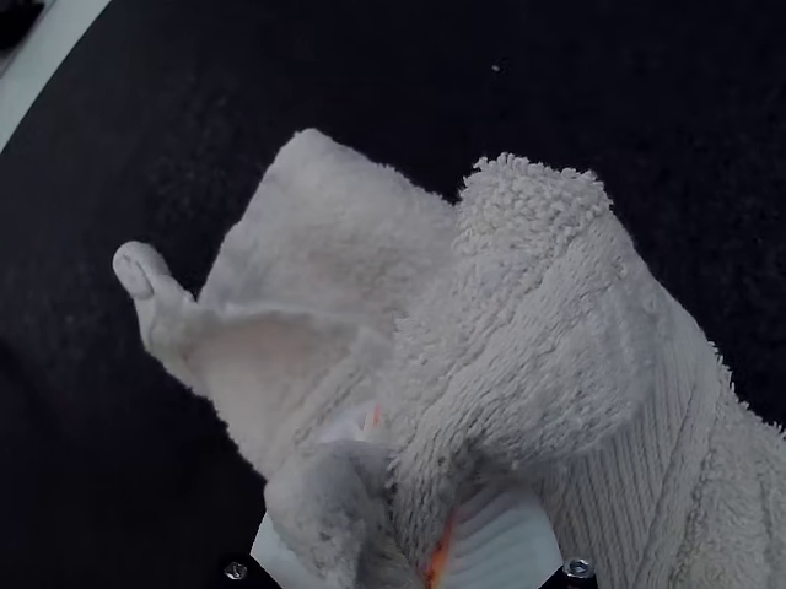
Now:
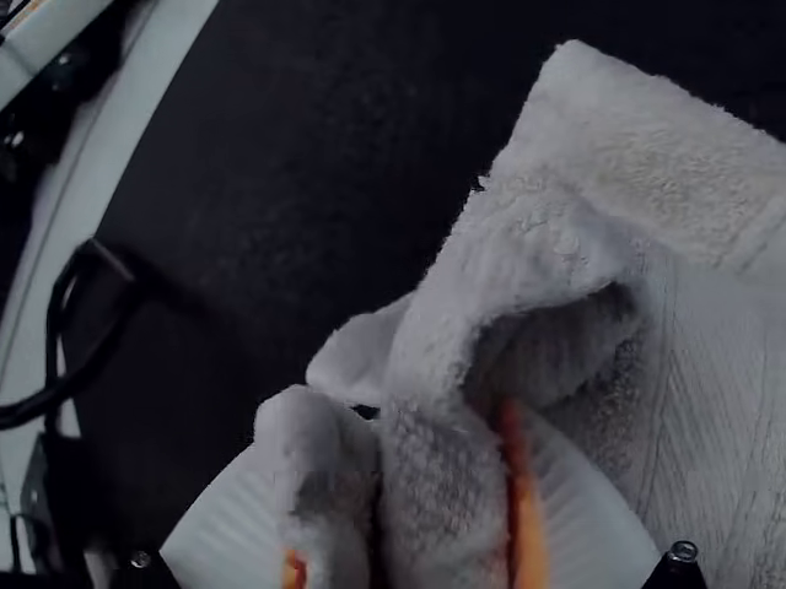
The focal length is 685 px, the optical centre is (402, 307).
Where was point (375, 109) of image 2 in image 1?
[160, 188]
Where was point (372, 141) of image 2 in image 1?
[154, 217]
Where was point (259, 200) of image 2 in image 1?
[60, 264]
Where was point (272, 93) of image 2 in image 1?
[83, 166]
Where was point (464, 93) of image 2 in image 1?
[233, 177]
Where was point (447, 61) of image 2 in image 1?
[225, 147]
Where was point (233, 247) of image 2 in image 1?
[36, 305]
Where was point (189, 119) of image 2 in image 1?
[16, 183]
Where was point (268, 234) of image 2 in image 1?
[64, 296]
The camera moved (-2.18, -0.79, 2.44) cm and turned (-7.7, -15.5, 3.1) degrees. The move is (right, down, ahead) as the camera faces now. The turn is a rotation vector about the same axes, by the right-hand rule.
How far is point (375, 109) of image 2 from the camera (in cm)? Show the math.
Match in image 1: (160, 188)
Lens distortion: too large to triangulate
Depth by eye ≈ 25.9 cm
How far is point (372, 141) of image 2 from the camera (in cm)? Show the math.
Match in image 1: (154, 217)
Lens distortion: too large to triangulate
Depth by eye ≈ 25.7 cm
